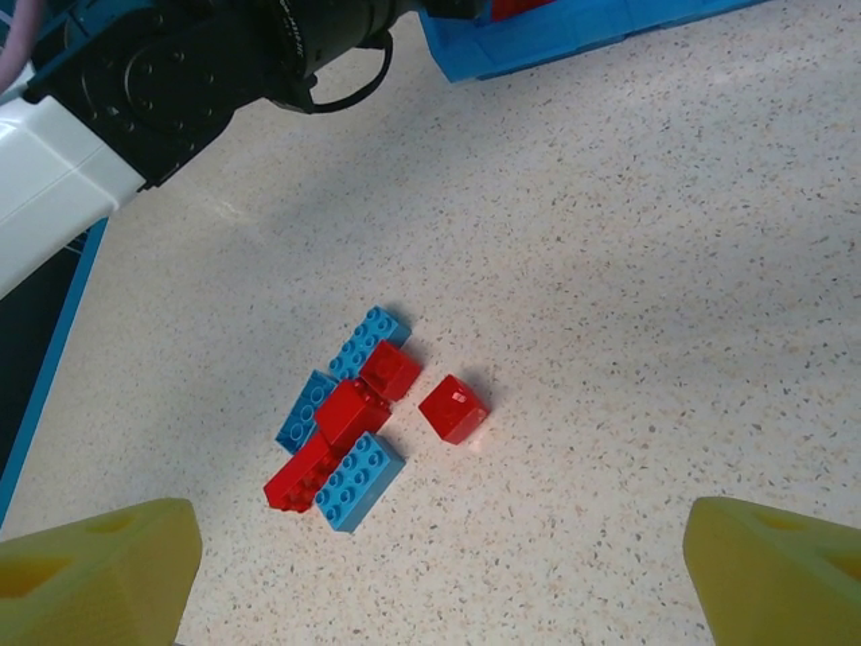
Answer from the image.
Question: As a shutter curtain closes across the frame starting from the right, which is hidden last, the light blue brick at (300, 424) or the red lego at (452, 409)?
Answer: the light blue brick

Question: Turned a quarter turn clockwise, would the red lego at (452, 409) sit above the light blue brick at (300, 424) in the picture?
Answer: no

